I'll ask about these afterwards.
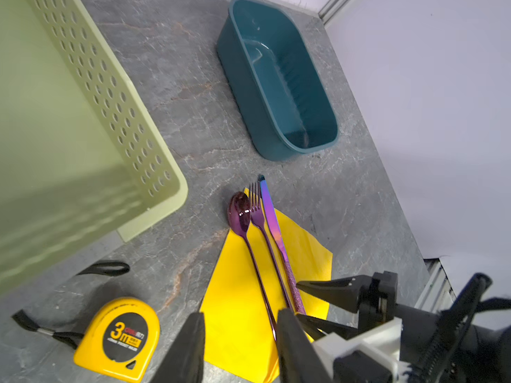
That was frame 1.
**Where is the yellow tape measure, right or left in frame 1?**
left

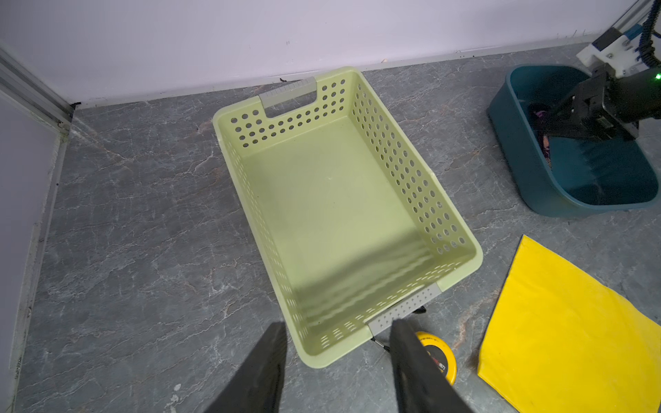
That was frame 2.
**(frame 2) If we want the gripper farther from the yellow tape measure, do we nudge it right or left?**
left

